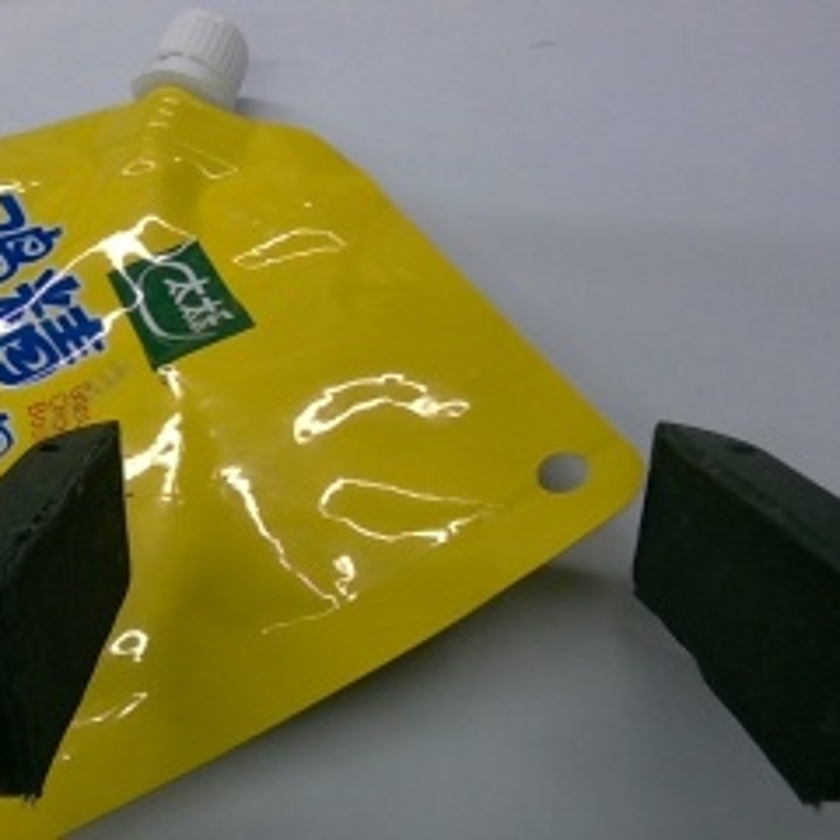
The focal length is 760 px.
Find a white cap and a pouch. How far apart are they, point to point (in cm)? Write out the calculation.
White cap: pixel (194, 50), depth ≈ 16.2 cm
Pouch: pixel (103, 316), depth ≈ 13.9 cm
Difference in the image plane ≈ 6.2 cm
Depth difference = 16.2 - 13.9 = 2.3 cm
Straight-line distance = √(difference in the image plane² + depth difference²) = √(6.2² + 2.3²) = 6.6 cm
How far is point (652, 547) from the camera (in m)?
0.092
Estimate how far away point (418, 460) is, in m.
0.115
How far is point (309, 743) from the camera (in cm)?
10.8
